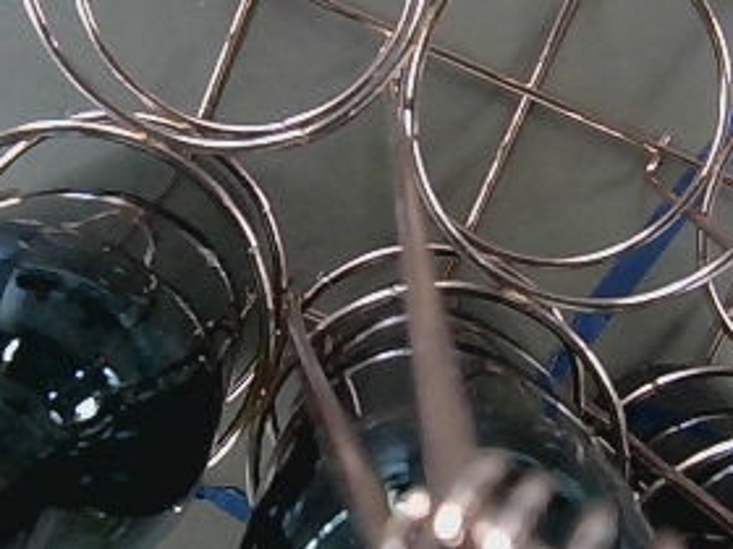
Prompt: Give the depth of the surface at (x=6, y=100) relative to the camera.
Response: Along the camera's viewing axis, the surface at (x=6, y=100) is 36.7 cm out.

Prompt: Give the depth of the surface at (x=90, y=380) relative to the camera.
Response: Along the camera's viewing axis, the surface at (x=90, y=380) is 20.7 cm out.

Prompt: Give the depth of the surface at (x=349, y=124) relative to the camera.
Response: Along the camera's viewing axis, the surface at (x=349, y=124) is 36.5 cm out.

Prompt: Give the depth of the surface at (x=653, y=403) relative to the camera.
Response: Along the camera's viewing axis, the surface at (x=653, y=403) is 33.6 cm out.

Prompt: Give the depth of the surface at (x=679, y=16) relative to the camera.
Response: Along the camera's viewing axis, the surface at (x=679, y=16) is 36.3 cm out.

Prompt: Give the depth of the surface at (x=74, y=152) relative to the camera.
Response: Along the camera's viewing axis, the surface at (x=74, y=152) is 37.0 cm out.

